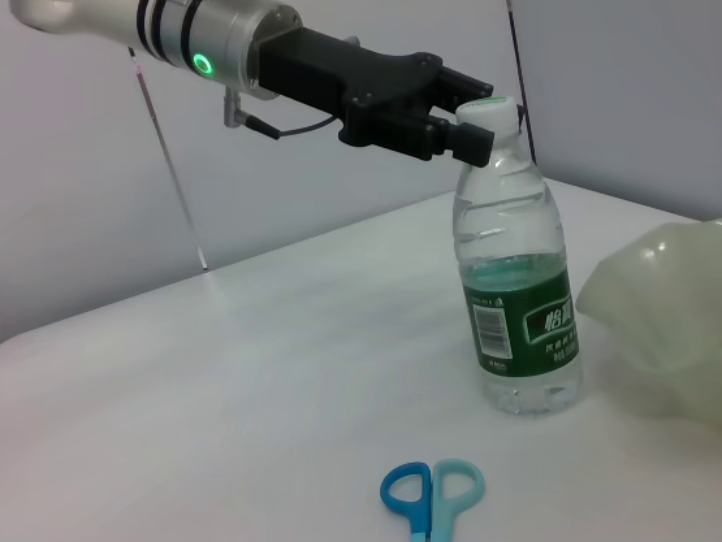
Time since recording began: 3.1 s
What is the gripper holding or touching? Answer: The top of a plastic bottle
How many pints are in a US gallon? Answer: There are 8 pints in a US gallon.
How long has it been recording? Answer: It has been recording for 3.1 seconds.
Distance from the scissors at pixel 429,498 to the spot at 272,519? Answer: 8.6 cm
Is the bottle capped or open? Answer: The bottle is capped.
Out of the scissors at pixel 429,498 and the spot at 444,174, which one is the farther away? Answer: the spot at 444,174
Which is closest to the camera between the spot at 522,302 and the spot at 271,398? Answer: the spot at 522,302
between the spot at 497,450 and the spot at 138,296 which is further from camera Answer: the spot at 138,296
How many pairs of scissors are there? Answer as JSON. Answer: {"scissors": 1}
